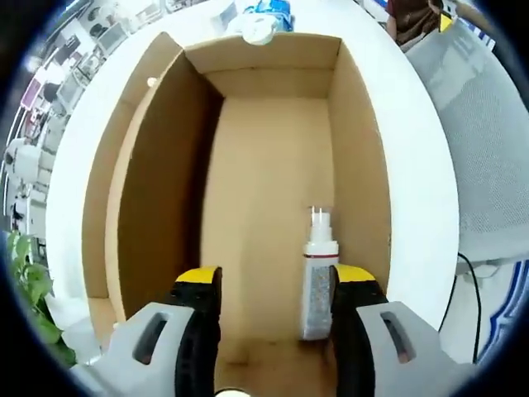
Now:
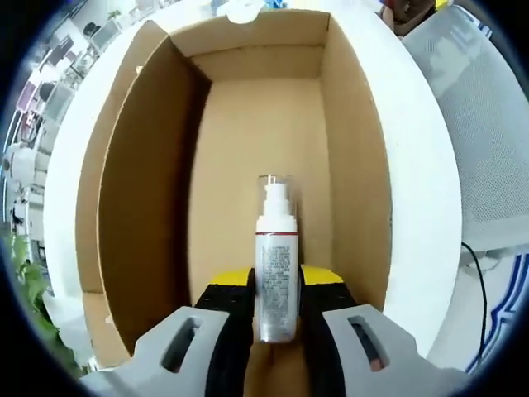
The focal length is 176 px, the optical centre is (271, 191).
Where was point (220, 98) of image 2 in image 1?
[232, 113]
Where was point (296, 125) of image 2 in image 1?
[304, 144]
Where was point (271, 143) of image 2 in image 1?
[281, 161]
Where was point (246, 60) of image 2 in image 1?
[259, 79]
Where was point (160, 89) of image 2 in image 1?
[177, 104]
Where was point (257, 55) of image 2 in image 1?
[269, 75]
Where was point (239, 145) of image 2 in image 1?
[251, 162]
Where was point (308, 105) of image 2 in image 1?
[316, 125]
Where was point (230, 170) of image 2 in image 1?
[242, 185]
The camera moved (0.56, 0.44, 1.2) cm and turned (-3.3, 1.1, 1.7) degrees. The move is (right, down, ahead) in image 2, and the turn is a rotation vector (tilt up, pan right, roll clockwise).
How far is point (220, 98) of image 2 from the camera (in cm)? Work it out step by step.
Same point in image 1: (232, 113)
Lens distortion: too large to triangulate
Estimated depth: about 17.2 cm
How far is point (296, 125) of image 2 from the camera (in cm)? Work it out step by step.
Same point in image 1: (304, 144)
Lens distortion: small
Corrected for the turn = (304, 144) rotated by (3.3, -1.1, -1.7) degrees = (299, 132)
Shift in y = 132 - 125 = 7 px, too small to triangulate
Estimated depth: about 16.0 cm
